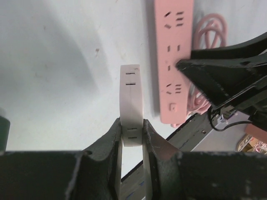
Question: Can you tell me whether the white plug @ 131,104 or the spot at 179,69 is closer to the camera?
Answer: The white plug @ 131,104.

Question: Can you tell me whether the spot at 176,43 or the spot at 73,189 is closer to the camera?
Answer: The spot at 73,189.

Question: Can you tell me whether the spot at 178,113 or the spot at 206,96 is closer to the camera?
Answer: The spot at 206,96.

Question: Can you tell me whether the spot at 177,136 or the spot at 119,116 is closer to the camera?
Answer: The spot at 119,116.

